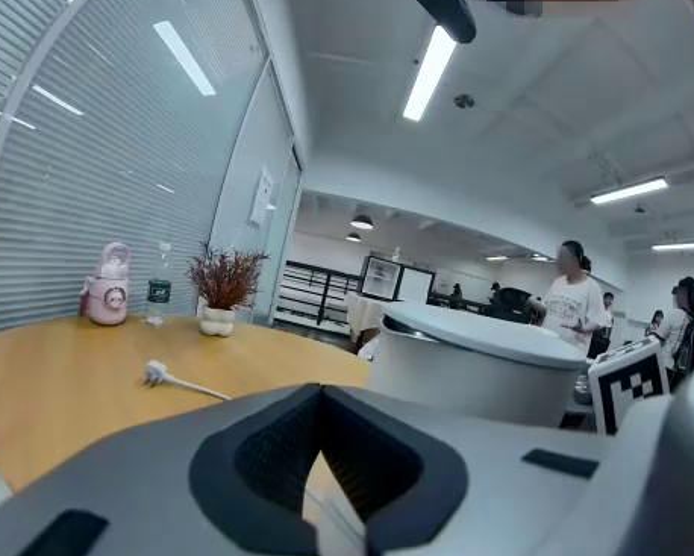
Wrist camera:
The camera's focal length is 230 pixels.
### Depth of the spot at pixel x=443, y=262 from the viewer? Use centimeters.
471.0 centimeters

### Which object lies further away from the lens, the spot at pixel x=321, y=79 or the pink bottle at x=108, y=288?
the spot at pixel x=321, y=79

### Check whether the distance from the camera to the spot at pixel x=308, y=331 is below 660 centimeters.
yes

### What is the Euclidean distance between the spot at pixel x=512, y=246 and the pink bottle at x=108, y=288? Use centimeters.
479.1 centimeters

